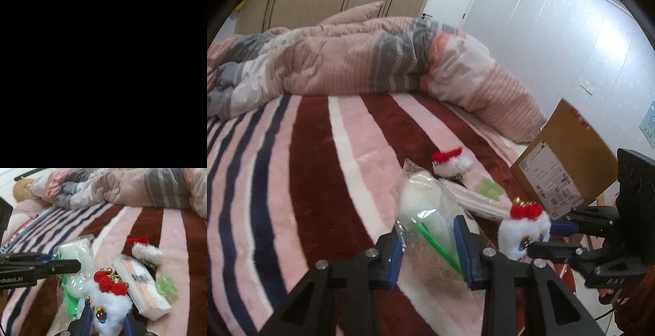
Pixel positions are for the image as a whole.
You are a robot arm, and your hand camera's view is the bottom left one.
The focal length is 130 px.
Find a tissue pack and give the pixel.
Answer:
(143,288)

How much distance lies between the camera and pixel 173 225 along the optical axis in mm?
299

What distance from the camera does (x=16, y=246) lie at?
506 mm

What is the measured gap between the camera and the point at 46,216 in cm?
70.4

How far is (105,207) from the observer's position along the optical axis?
0.548m

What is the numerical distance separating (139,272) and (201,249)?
0.506ft

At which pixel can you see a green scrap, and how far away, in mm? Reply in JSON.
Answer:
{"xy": [166, 285], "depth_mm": 171}

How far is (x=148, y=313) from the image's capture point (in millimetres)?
128

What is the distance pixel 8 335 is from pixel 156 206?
1.895ft

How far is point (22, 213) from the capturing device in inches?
29.95

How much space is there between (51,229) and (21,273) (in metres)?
0.443

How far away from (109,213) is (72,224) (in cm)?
14.2

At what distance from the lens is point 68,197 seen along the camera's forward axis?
640 millimetres

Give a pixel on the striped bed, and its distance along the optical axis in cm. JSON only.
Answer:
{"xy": [173, 233], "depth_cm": 27.2}

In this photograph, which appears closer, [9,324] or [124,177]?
[9,324]

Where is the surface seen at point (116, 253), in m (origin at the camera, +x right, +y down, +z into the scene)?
(0.027, 0.003, 0.269)

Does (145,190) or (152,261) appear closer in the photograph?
(152,261)

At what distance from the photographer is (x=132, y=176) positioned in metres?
0.431

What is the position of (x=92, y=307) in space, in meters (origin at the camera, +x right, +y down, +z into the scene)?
(-0.010, 0.050, 0.110)

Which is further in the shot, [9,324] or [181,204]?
[181,204]
